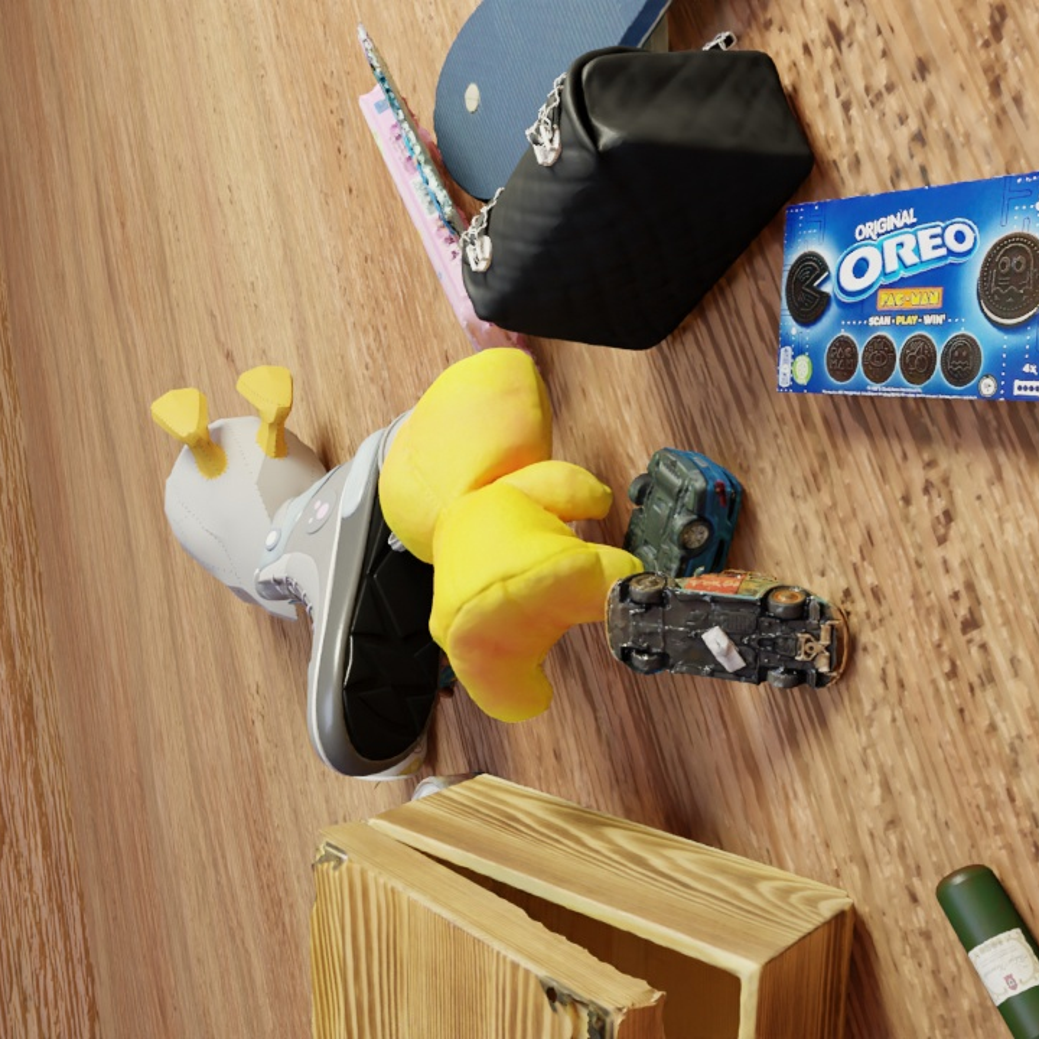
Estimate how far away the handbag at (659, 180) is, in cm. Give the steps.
Edges: (750, 51), (507, 330)
Actual size across the line of sight ≈ 17.6 cm
Size in pixels = √((750 − 507)² + (330 − 51)²) = 370 px
Focal length ≈ 1320 px
Depth = focal length × actual size ÷ size in pixels = 1320 × 17.6 ÷ 370 = 62.8 cm
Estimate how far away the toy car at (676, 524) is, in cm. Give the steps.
Edges: (666, 447), (666, 582)
Actual size across the line of sight ≈ 6.8 cm
Size in pixels = 582 − 447 = 135 px
Depth = focal length × actual size ÷ size in pixels = 1320 × 6.8 ÷ 135 = 66.5 cm
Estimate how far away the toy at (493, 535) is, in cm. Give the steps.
Edges: (394, 431), (552, 699)
Actual size across the line of sight ≈ 16.4 cm
Size in pixels = √((552 − 394)² + (699 − 431)²) = 311 px
Depth = focal length × actual size ÷ size in pixels = 1320 × 16.4 ÷ 311 = 69.6 cm
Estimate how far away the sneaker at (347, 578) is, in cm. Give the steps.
Edges: (329, 470), (393, 775)
Actual size across the line of sight ≈ 20.9 cm
Size in pixels = √((393 − 329)² + (775 − 470)²) = 312 px
Depth = focal length × actual size ÷ size in pixels = 1320 × 20.9 ÷ 312 = 88.4 cm
